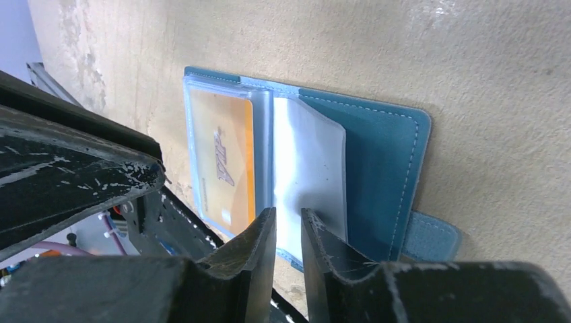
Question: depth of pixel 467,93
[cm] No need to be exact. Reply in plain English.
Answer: Relative to the camera, pixel 467,93 sits at a depth of 9 centimetres.

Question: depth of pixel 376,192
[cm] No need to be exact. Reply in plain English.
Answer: Relative to the camera, pixel 376,192 sits at a depth of 12 centimetres.

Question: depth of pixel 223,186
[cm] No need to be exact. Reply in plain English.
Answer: Relative to the camera, pixel 223,186 sits at a depth of 18 centimetres.

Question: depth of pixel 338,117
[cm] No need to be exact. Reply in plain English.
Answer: Relative to the camera, pixel 338,117 sits at a depth of 12 centimetres.

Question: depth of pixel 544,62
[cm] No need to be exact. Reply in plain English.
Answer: Relative to the camera, pixel 544,62 sits at a depth of 8 centimetres.

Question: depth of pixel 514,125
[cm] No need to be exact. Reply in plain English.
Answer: Relative to the camera, pixel 514,125 sits at a depth of 9 centimetres.

